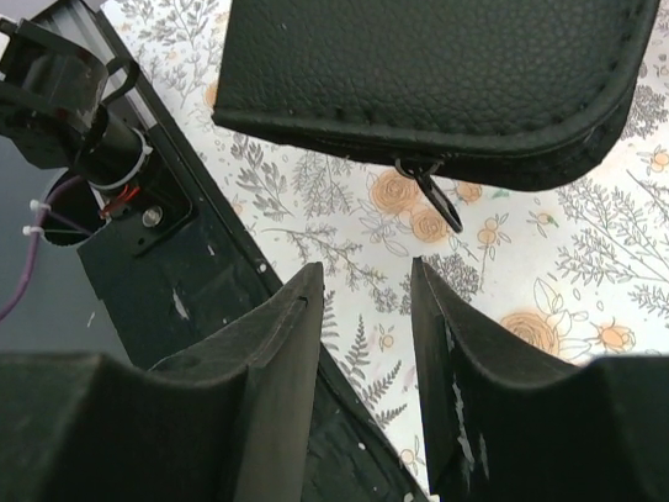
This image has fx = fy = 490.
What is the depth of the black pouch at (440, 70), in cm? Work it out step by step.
Real size ≈ 8.5 cm
Edge pixels: (222, 70), (637, 70)
Size in pixels = 637 - 222 = 415 px
Depth = focal length * real size / size in pixels = 490 * 8.5 / 415 = 10.0 cm
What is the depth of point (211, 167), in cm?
43.9
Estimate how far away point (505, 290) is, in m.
0.33
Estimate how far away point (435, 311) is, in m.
0.10
